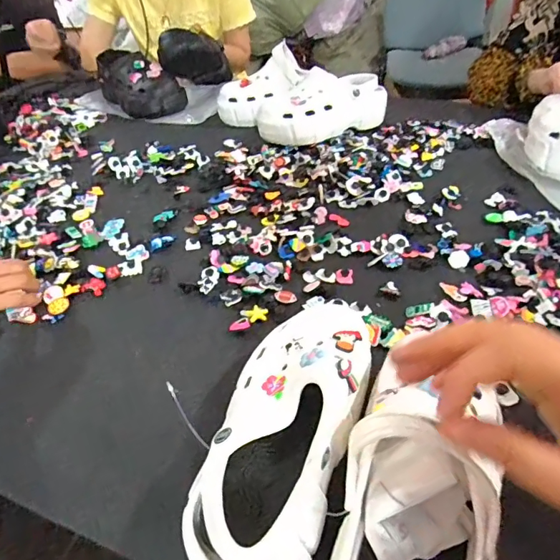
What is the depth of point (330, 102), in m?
0.818
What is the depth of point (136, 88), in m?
1.016
